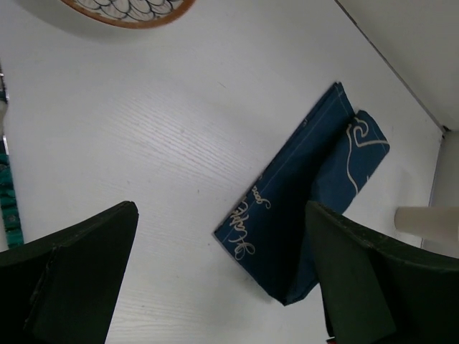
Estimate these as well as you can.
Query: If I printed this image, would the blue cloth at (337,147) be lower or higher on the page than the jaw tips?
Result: higher
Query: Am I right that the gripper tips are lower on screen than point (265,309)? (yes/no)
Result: no
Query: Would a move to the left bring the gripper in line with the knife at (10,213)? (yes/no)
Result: yes
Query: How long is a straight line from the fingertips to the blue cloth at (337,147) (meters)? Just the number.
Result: 0.391
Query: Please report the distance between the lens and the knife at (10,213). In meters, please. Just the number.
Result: 0.250
